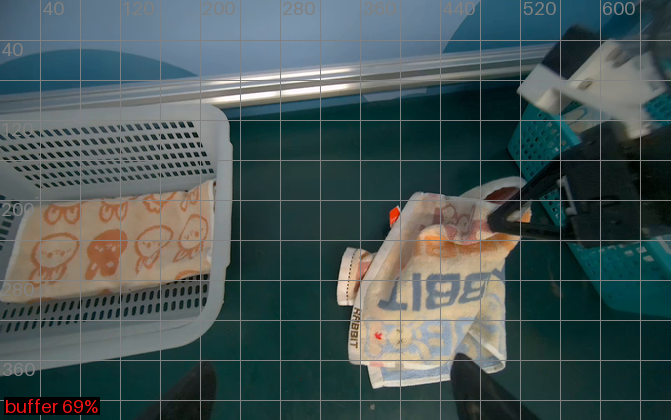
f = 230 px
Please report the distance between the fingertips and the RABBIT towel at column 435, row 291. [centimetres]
20.9
